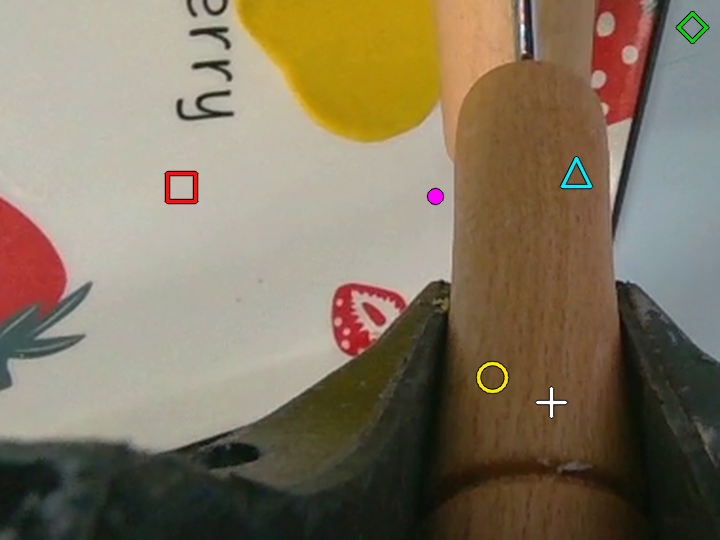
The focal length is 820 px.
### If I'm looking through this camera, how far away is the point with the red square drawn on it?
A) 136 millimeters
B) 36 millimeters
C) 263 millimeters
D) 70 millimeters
C)

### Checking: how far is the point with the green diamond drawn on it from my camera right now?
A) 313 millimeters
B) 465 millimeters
A)

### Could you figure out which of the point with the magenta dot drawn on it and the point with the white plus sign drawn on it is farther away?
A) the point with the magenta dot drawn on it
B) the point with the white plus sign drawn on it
A)

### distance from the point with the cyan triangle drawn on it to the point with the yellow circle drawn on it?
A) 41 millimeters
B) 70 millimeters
A)

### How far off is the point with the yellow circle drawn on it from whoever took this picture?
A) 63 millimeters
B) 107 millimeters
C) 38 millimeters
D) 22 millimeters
B)

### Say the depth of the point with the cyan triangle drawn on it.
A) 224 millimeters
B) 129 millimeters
B)

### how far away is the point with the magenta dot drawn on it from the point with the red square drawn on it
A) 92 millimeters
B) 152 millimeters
A)

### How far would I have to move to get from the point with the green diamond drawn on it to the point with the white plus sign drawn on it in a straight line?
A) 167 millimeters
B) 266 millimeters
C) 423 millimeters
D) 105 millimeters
B)

